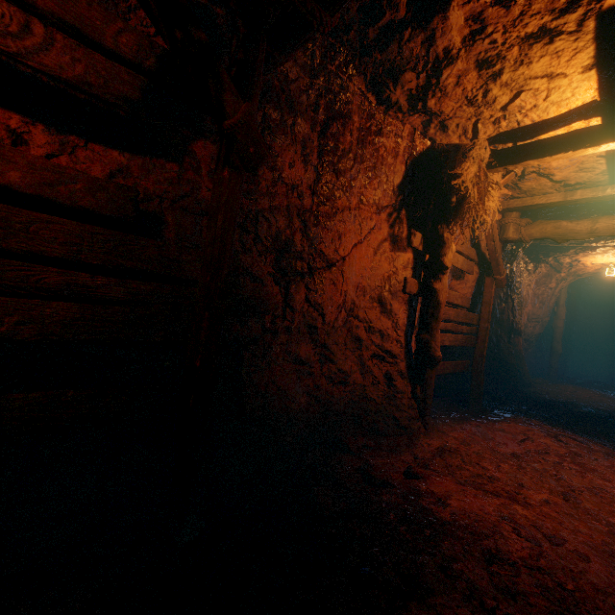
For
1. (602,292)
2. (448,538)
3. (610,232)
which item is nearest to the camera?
(448,538)

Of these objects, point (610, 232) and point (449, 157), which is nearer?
point (449, 157)

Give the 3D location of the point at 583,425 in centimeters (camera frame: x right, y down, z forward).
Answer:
(590, 251, 656)

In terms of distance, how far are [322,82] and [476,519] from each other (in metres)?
4.51

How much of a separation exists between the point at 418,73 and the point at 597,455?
233 inches

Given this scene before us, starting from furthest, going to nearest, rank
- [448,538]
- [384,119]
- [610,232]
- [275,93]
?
[610,232] > [384,119] > [275,93] > [448,538]

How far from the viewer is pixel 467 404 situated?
716 centimetres

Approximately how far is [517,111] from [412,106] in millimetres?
1318

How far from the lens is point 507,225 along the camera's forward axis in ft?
20.6

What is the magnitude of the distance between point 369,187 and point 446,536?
12.8 feet

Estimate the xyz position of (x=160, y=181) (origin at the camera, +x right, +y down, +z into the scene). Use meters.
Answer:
(-1.12, -0.97, 2.36)

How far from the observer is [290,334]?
11.3 feet

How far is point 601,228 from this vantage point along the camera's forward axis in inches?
215

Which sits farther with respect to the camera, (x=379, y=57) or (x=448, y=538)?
(x=379, y=57)

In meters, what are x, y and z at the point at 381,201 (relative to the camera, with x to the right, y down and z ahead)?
(1.07, -1.54, 4.47)

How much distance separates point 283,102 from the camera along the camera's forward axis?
3.15m

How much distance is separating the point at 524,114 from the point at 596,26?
1.26 meters

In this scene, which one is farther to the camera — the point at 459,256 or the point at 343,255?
the point at 459,256

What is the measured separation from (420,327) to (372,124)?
294 centimetres

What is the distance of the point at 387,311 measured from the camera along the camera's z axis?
4.64 metres

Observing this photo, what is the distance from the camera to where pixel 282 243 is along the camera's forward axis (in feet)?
10.8

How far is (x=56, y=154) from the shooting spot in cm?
201

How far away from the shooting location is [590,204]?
633 centimetres
